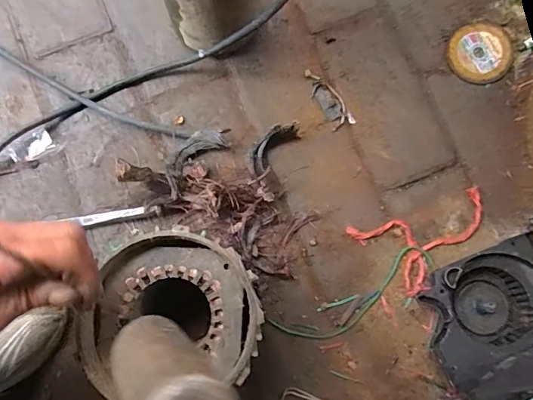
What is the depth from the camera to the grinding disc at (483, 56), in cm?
60.4
